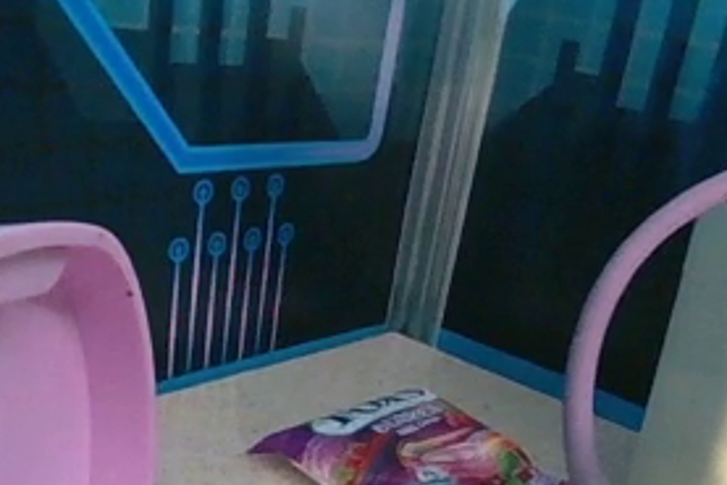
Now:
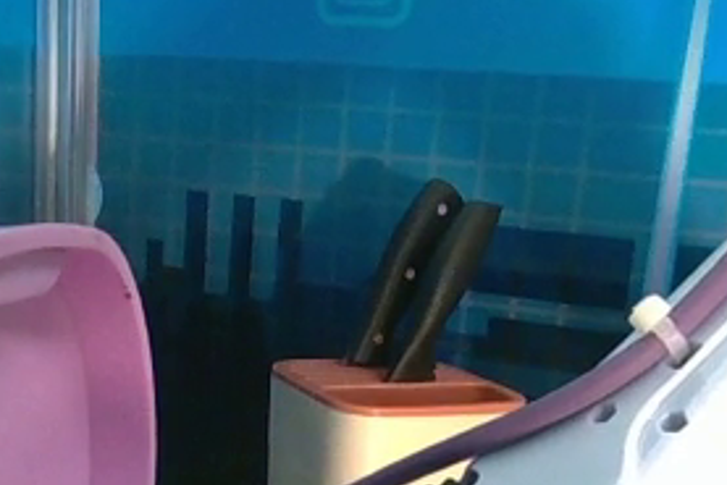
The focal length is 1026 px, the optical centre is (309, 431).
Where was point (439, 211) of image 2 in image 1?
out of view
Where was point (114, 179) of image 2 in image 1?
out of view
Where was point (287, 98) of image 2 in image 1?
out of view
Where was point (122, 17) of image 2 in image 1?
out of view
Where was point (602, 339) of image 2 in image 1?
out of view
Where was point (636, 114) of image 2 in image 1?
out of view
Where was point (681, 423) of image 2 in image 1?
out of view
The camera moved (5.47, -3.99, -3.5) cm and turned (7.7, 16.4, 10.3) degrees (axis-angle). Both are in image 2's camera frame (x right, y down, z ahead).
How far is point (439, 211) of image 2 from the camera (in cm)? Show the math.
In image 1: out of view, so can't triangulate
Estimated depth ≈ 65.6 cm
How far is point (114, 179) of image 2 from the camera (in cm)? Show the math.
In image 1: out of view, so can't triangulate
Estimated depth ≈ 88.9 cm
